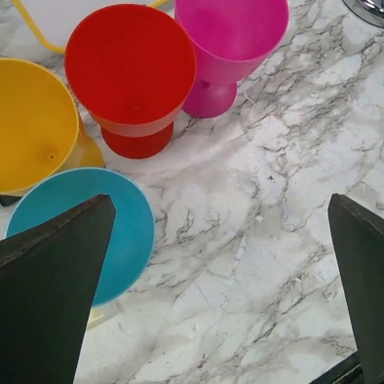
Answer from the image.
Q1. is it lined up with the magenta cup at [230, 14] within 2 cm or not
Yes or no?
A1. No

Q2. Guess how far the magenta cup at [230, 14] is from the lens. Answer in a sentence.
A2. It's about 33.3 cm away.

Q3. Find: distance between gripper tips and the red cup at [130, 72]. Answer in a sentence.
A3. The red cup at [130, 72] is 20.3 cm away.

